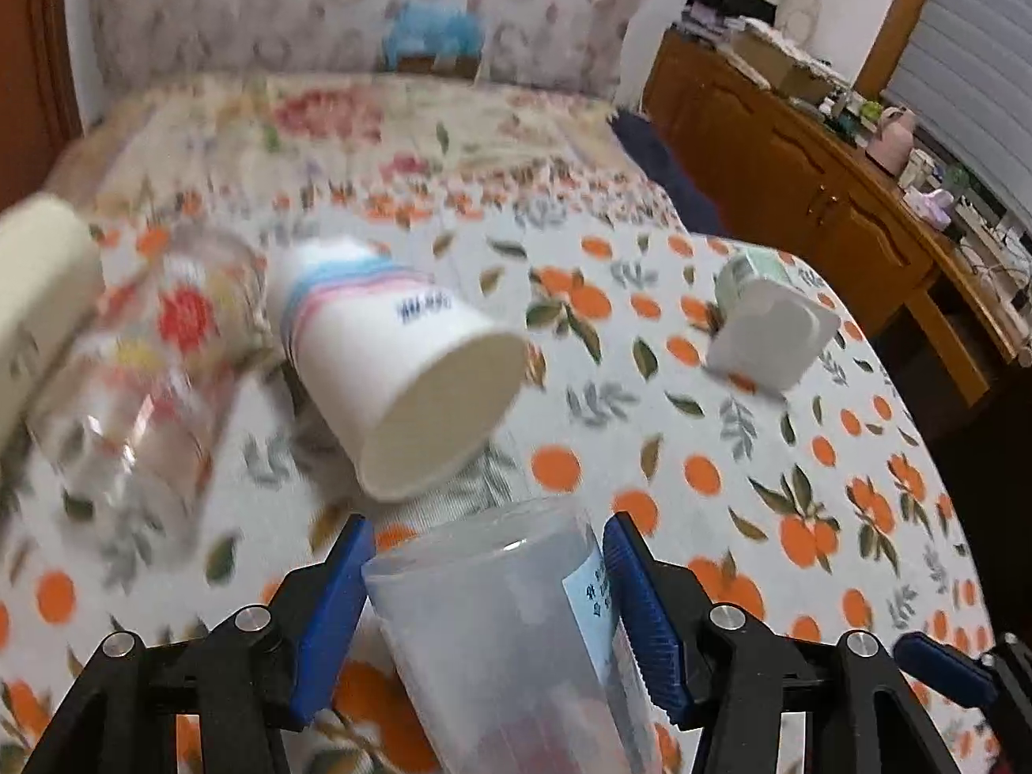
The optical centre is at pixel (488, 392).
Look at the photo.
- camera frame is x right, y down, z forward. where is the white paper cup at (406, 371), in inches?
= (-0.9, -0.3, 5.0)
